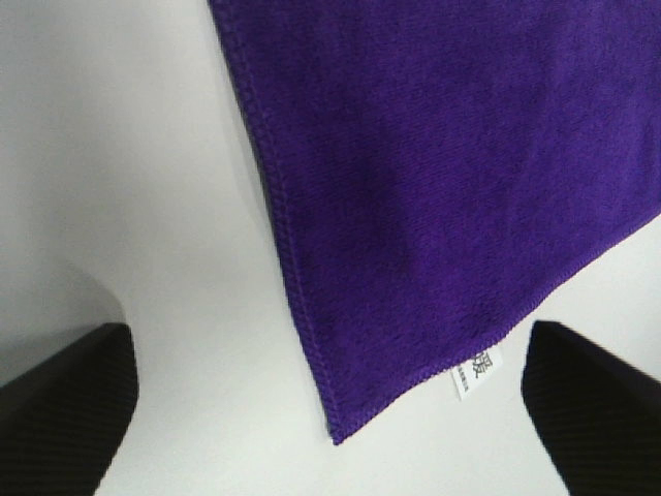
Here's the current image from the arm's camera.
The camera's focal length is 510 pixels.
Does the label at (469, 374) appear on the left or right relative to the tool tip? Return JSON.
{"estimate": "right"}
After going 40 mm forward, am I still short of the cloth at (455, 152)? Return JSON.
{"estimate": true}
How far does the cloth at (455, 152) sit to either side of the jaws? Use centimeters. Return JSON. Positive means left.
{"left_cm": -4.4}
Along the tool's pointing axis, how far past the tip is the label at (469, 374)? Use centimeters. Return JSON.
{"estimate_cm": 5.4}
